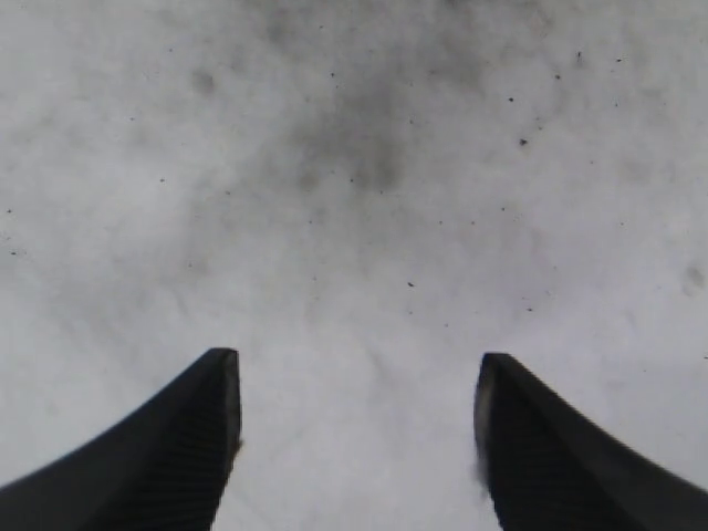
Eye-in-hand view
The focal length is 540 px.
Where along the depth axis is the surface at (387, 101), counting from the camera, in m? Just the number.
0.182
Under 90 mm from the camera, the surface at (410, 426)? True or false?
false
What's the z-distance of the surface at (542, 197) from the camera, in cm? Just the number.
18.9
